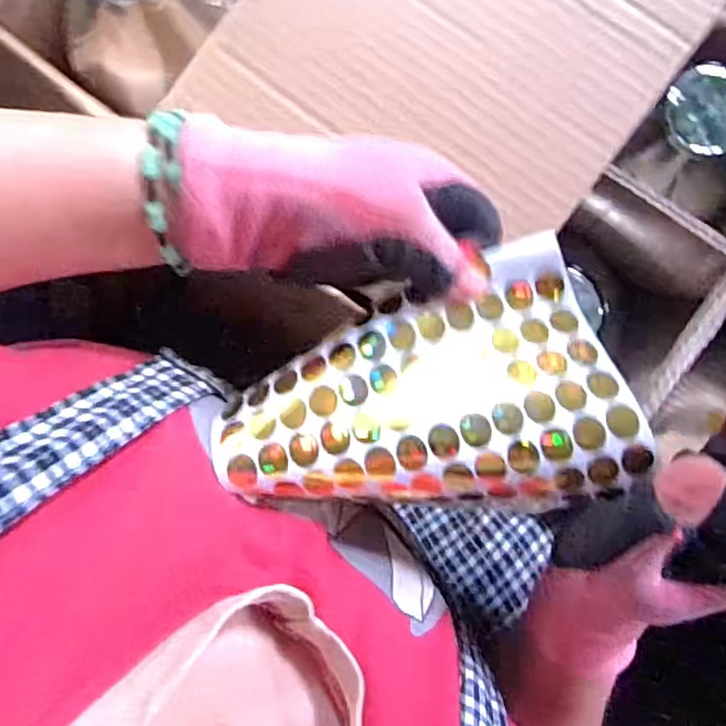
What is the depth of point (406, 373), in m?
0.254
